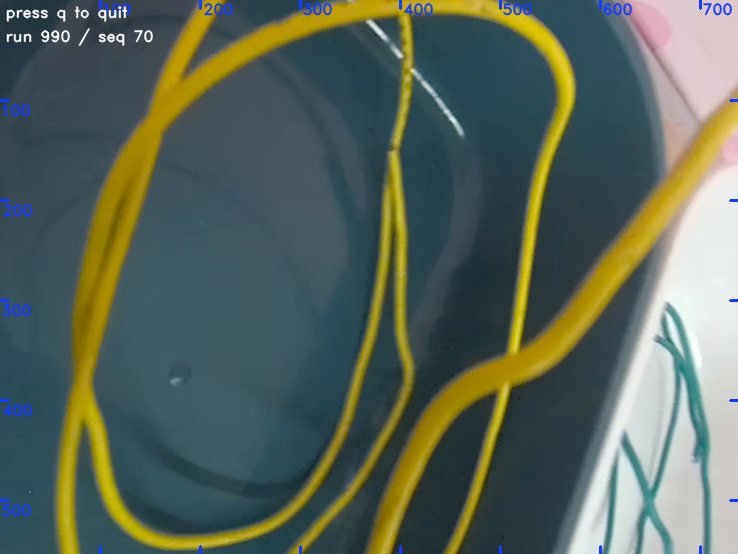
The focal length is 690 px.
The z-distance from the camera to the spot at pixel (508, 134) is 0.21 m.
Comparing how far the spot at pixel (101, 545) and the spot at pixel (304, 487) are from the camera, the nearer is the spot at pixel (101, 545).
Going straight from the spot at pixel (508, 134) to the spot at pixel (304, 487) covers 0.11 m.
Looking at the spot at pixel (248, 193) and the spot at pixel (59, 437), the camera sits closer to the spot at pixel (59, 437).
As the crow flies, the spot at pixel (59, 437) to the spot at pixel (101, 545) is 0.03 m.
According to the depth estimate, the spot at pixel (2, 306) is 0.15 m from the camera.
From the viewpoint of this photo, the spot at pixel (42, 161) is 0.15 m away.
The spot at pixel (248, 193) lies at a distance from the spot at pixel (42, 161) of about 0.05 m.
